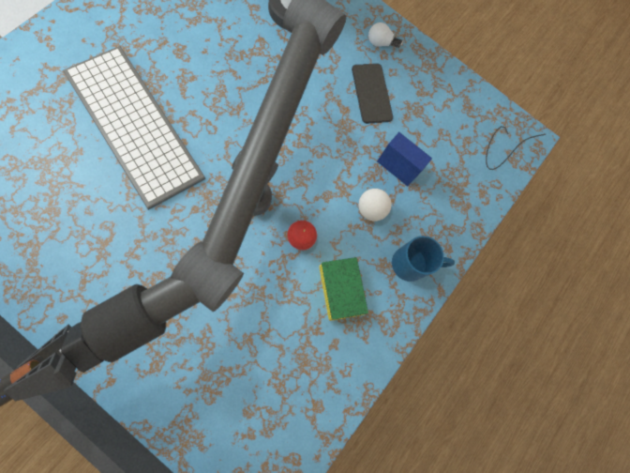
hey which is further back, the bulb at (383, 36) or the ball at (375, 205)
bulb
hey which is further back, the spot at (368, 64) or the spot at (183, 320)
spot at (368, 64)
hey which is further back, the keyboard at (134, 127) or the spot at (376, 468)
spot at (376, 468)
